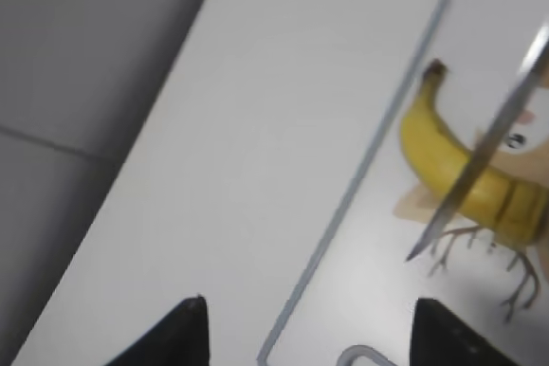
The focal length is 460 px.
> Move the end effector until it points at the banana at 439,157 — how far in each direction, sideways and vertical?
The move is 0.084 m right and 0.001 m up.
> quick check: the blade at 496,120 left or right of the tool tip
I'm going with right.
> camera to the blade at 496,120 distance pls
Roughly 0.310 m.
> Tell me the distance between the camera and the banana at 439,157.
About 0.291 m from the camera.
